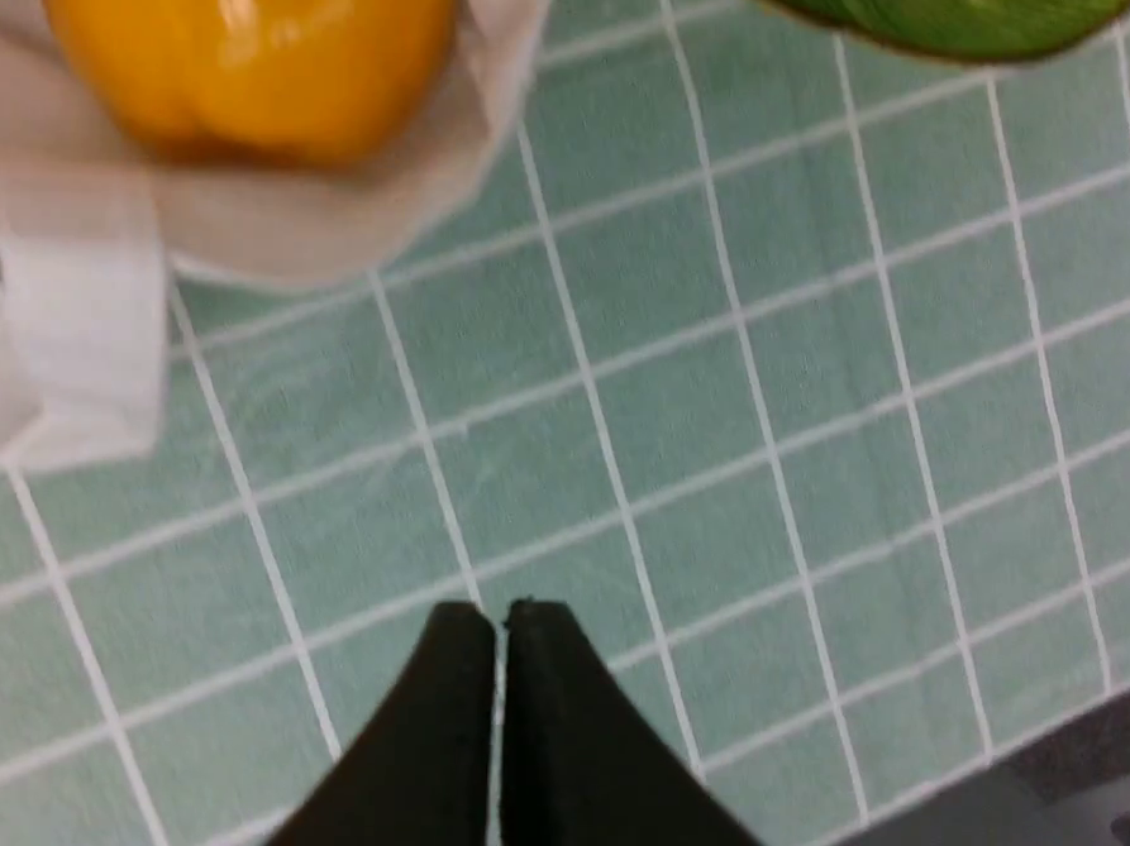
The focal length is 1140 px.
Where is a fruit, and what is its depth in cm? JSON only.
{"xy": [248, 36], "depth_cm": 19.7}
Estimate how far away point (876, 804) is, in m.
0.349
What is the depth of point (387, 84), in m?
0.208
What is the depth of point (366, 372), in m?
0.285
